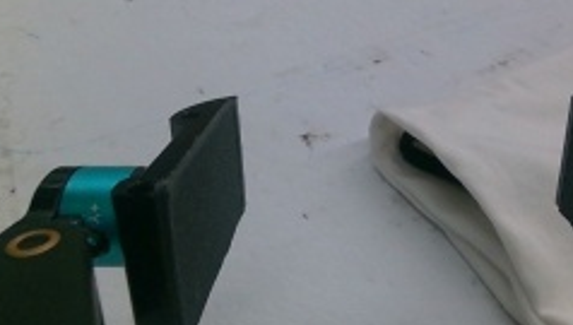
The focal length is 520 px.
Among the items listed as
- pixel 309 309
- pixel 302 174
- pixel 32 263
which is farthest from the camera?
pixel 302 174

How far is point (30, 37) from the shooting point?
0.279 m

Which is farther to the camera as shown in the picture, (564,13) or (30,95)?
(564,13)

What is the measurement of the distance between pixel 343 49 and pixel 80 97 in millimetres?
134

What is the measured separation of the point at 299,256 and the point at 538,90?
0.167 metres

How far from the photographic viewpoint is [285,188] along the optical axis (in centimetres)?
21.1

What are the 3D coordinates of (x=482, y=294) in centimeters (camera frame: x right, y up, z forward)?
(6.9, -4.6, 17.8)

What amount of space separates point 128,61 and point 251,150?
0.292 feet

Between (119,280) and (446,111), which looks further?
(446,111)

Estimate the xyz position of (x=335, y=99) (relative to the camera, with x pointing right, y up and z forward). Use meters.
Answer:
(0.025, 0.031, 0.254)

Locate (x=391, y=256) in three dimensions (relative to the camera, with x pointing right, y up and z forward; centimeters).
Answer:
(3.8, -3.4, 18.8)

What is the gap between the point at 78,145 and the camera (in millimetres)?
224

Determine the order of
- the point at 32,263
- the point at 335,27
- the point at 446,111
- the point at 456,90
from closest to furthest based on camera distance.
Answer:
the point at 32,263 → the point at 446,111 → the point at 456,90 → the point at 335,27

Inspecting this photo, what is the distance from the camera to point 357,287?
179mm

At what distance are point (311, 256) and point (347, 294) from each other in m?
0.019

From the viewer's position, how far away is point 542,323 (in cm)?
16.4

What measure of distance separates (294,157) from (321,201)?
1.02 inches

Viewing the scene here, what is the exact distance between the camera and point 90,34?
285 millimetres

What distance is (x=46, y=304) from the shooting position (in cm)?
6.2

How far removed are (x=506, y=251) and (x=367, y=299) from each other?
2.02 inches

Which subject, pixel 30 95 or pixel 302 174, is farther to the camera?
pixel 30 95

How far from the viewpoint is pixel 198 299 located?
8.6 cm

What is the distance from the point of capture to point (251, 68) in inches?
10.63
